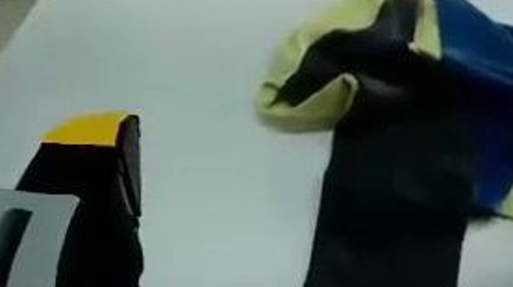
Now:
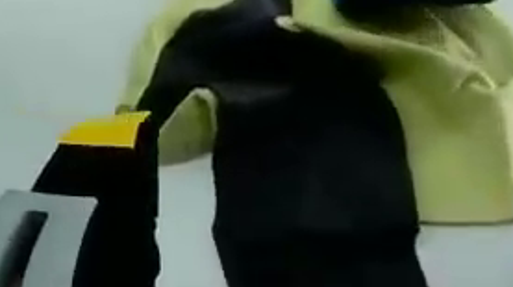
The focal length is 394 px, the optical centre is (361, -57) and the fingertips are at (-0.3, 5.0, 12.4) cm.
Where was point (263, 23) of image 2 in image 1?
[393, 44]
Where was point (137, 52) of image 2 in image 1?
[282, 49]
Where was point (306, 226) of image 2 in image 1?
[401, 193]
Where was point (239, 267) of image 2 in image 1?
[336, 209]
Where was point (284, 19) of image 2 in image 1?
[411, 44]
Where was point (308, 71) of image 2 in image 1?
[421, 83]
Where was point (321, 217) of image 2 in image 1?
[408, 190]
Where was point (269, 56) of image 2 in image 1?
[394, 68]
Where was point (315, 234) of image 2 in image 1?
[401, 198]
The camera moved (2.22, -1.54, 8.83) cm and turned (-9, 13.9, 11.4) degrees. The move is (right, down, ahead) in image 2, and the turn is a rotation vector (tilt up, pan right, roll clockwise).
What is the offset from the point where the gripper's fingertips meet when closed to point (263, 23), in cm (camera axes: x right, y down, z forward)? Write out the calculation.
Same point in image 1: (393, 44)
Lens distortion: too large to triangulate
Estimated depth ≈ 23.1 cm
Right of the camera ≈ -6.0 cm
Down from the camera ≈ 4.8 cm
Offset = (right, down, depth) - fingertips = (-6.0, 4.8, 23.1) - (-0.3, 5.0, 12.4) = (-5.7, -0.2, 10.7) cm
Between the fingers? no
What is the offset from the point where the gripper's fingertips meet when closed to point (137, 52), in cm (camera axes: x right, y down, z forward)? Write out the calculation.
Same point in image 1: (282, 49)
Lens distortion: too large to triangulate
Estimated depth ≈ 24.1 cm
Right of the camera ≈ -16.0 cm
Down from the camera ≈ 7.8 cm
Offset = (right, down, depth) - fingertips = (-16.0, 7.8, 24.1) - (-0.3, 5.0, 12.4) = (-15.7, 2.8, 11.7) cm
Between the fingers? no
